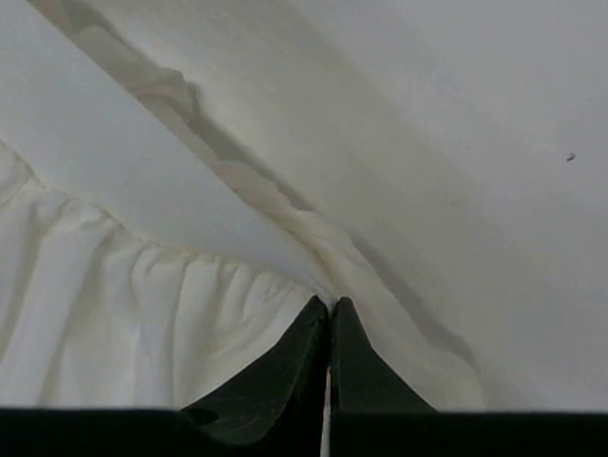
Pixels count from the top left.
the spot at (246, 95) distance to camera (cm): 21.8
the spot at (51, 12) distance to camera (cm): 20.9
the spot at (226, 404) distance to camera (cm): 8.2
the spot at (582, 131) distance to camera (cm): 22.3
the spot at (288, 91) distance to camera (cm): 21.8
the spot at (542, 374) distance to camera (cm): 23.1
the spot at (218, 413) distance from lens (cm): 7.8
